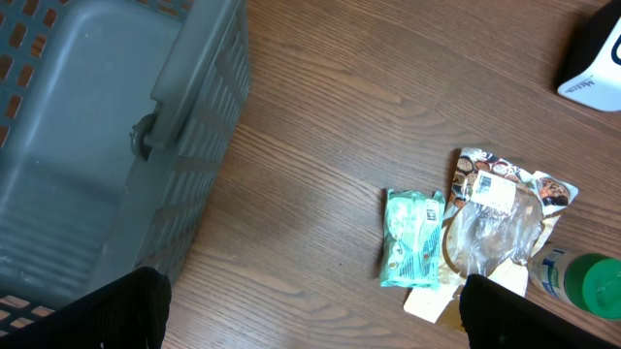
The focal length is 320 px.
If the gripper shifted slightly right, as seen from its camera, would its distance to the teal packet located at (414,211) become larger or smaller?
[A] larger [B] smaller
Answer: B
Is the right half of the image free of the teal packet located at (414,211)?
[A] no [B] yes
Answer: A
